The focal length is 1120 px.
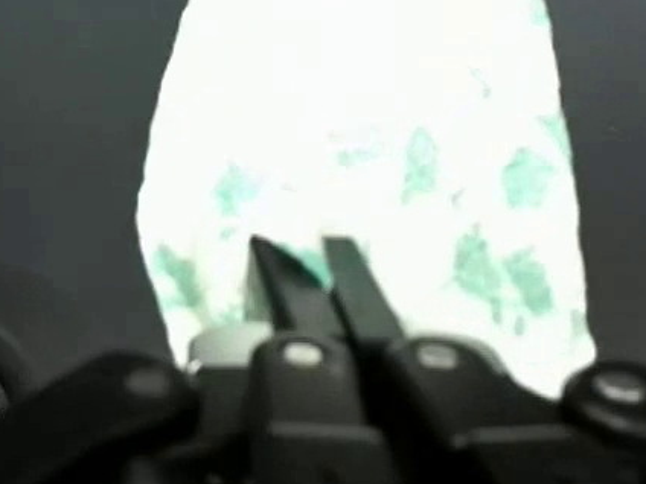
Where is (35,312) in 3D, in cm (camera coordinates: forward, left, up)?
(60.0, 15.7, -4.0)

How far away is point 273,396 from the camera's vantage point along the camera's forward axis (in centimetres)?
12.1

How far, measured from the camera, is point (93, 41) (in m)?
0.540

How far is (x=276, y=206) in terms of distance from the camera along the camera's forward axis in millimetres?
165

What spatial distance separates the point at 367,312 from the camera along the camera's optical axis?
14.7 centimetres

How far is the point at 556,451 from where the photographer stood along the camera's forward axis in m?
0.110

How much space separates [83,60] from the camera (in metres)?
0.544

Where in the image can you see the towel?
(369,12)

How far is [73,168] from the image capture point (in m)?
0.566

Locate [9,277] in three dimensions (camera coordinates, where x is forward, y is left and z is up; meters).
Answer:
(0.594, 0.170, -0.020)

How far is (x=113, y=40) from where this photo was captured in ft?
1.766

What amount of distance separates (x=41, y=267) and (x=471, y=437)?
1.651 ft

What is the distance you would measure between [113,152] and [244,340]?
16.93 inches
